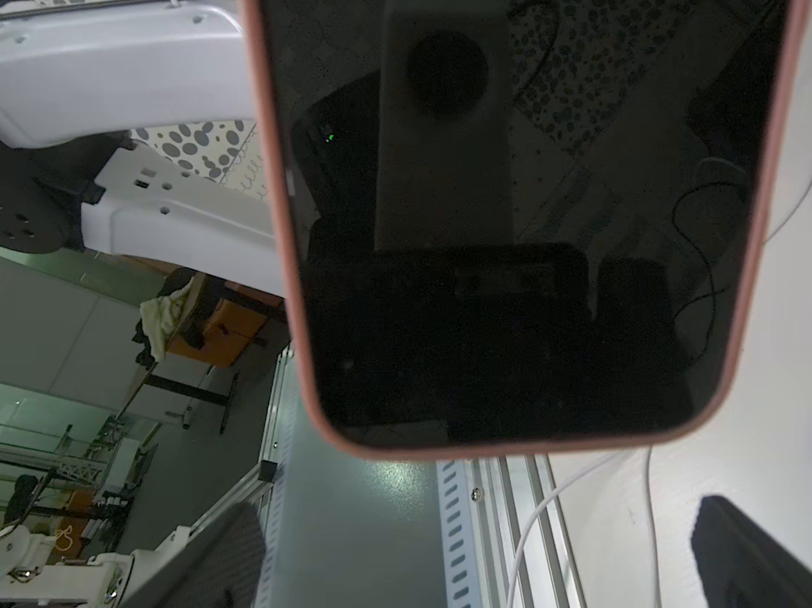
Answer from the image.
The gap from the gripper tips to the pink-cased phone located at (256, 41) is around 90 millimeters.
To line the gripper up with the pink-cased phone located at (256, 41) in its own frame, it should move 30 millimeters left and 85 millimeters up.
